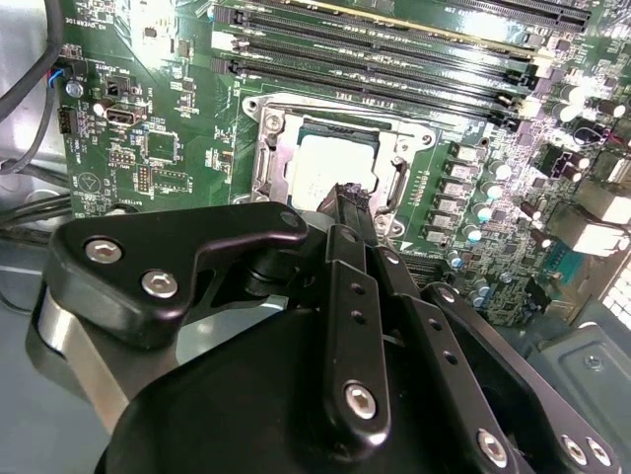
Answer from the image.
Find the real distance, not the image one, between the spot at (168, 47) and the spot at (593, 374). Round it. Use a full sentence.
distance from the spot at (168, 47) to the spot at (593, 374) is roughly 27 cm
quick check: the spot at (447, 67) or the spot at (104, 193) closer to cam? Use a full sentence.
Between the spot at (447, 67) and the spot at (104, 193), the one closer to the camera is the spot at (447, 67).
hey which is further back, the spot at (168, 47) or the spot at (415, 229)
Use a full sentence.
Between the spot at (168, 47) and the spot at (415, 229), the more distant from the lens is the spot at (415, 229).
